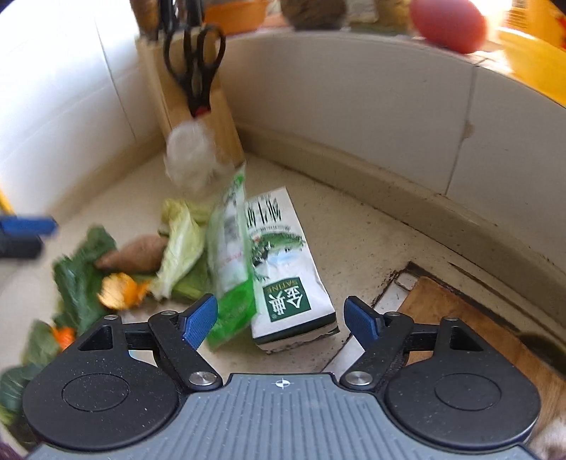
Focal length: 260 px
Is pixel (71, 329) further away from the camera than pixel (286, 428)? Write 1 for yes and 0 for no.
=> 1
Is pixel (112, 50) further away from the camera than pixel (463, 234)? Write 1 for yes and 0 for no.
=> 1
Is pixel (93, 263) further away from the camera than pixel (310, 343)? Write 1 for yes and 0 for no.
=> 1
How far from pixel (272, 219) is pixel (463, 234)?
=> about 0.168 m
